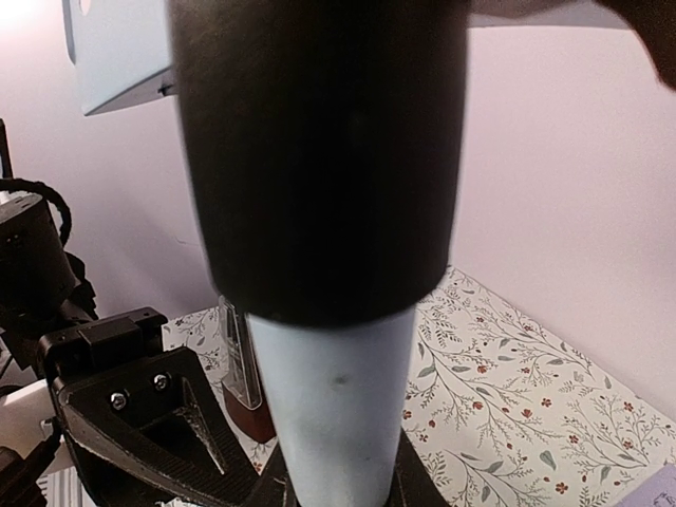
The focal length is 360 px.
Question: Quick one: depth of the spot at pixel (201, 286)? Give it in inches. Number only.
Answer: 28.7

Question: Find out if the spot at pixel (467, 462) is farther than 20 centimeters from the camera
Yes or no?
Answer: yes

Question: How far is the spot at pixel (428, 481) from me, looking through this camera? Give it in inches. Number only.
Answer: 2.5

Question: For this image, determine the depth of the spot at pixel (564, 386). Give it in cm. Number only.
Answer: 45.5

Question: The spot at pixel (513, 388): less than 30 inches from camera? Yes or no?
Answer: yes

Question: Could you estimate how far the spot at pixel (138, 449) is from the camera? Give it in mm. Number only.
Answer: 94

